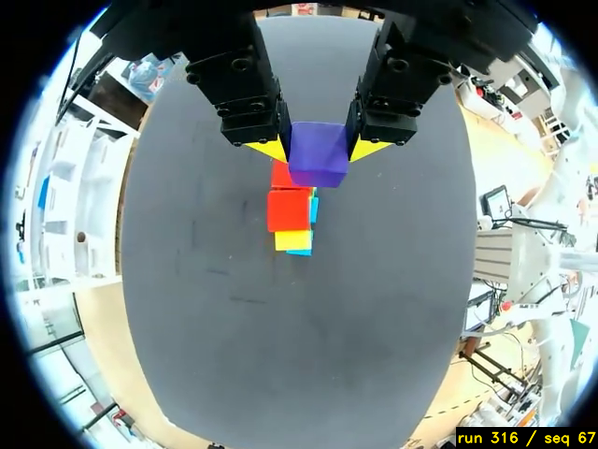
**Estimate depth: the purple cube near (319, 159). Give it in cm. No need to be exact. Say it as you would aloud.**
nine centimetres

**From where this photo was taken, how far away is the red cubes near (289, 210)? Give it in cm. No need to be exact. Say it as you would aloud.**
fourteen centimetres

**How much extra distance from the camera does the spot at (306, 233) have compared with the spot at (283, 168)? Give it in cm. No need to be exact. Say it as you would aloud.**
three centimetres

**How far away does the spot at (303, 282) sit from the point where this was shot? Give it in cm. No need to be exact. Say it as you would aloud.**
twenty-six centimetres

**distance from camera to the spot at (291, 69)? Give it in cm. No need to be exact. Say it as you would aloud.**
twenty-seven centimetres

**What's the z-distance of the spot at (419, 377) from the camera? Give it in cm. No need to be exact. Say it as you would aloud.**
twenty-five centimetres

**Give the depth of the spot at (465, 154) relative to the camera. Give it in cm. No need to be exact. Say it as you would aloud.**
twenty-six centimetres

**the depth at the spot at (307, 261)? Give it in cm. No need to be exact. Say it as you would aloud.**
twenty-six centimetres

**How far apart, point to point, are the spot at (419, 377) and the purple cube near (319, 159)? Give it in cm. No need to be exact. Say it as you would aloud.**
thirty-nine centimetres

